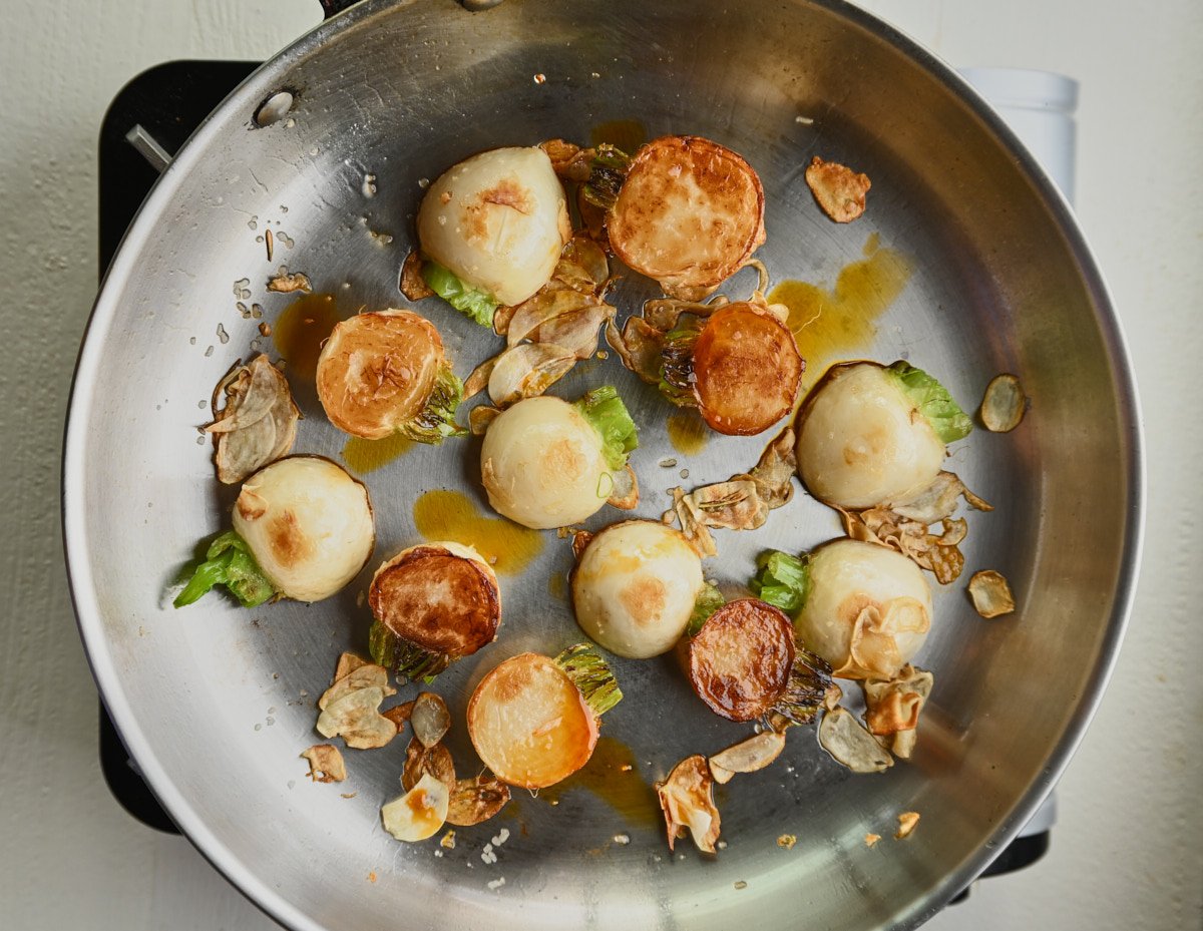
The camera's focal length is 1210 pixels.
Give the 3D distance separating the halved turnip at (290,535) and the green stem at (229,574). -> Roughly 2.4 cm.
Please tell me the depth of the halved turnip at (290,535) as seen from the camera. -> Roughly 34.3 cm.
What distance is the browned turnip half at (687,214) from the camera at? -> Roughly 35.1 cm.
What's the distance to the black stove top from the camera position? -> Roughly 34.9 cm.
Out of pixel (1121,120) and the green stem at (229,574), which is closer in? -> The green stem at (229,574).
Along the viewing direction, how far away is pixel (581,71)? -> Roughly 36.1 cm.
distance from camera to pixel (461,523)? -> Roughly 36.6 cm.
